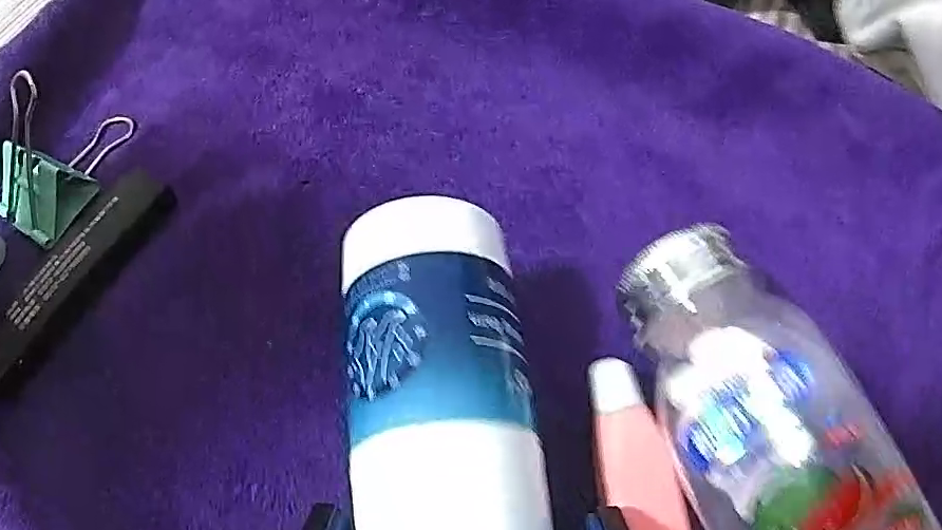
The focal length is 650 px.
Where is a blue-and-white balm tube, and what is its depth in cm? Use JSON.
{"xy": [444, 447], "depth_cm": 10.6}
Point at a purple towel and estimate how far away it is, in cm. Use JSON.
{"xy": [303, 75], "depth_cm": 19.7}
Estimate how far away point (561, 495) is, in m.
0.135
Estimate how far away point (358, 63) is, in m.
0.197
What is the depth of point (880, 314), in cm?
14.7
